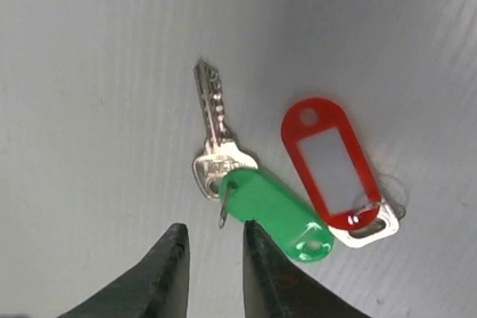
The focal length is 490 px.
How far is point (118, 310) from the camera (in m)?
0.081
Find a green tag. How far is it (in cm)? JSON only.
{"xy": [274, 217], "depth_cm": 18.2}
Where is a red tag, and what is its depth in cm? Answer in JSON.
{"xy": [331, 168], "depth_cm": 16.4}
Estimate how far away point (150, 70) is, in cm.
17.1
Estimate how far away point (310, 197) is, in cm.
17.0
